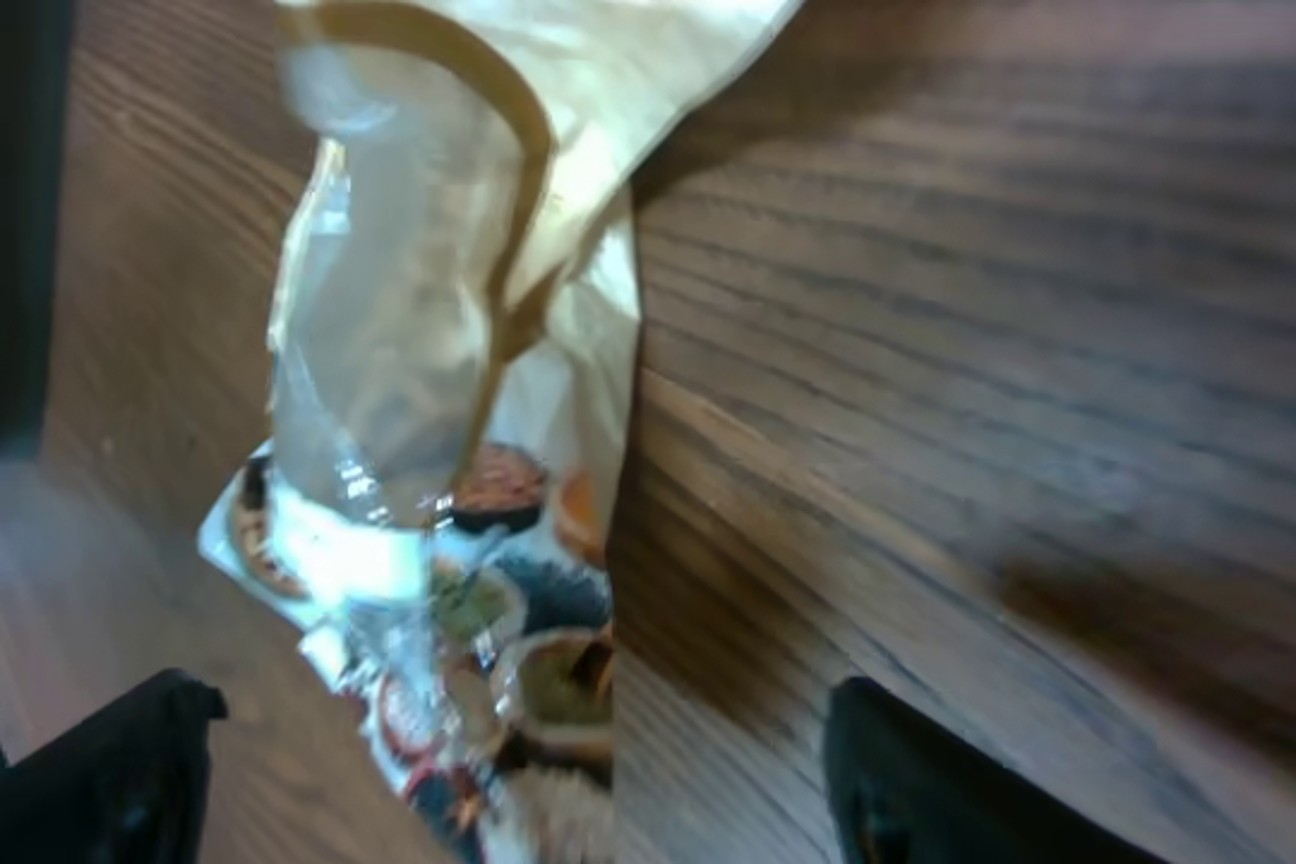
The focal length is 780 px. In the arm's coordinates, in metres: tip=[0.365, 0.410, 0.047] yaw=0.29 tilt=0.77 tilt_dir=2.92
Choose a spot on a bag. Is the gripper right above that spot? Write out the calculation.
Bag: at (411, 519)
Spot straight below the gripper: (604, 678)
Offset right in the image ≈ -0.024 m
Offset up in the image ≈ 0.021 m
Image right, in the arm's axes = (cos(yaw), sin(yaw)) = (cos(0.29), sin(0.29)) = (0.958, 0.286)
Image up, in the arm's axes = (-sin(yaw), cos(yaw)) = (-0.286, 0.958)
Move = offset right * image right + offset up * image up = -0.024 * (0.958, 0.286) + 0.021 * (-0.286, 0.958) = (-0.029, 0.013) m
Goal = tip + move = (0.365, 0.410) + (-0.029, 0.013) = (0.336, 0.423) m
Distance to move = sqrt((-0.029)^2 + 0.013^2) = 0.032 m
Lined up (within 0.02 m)? 0.032 >= 0.02, so no
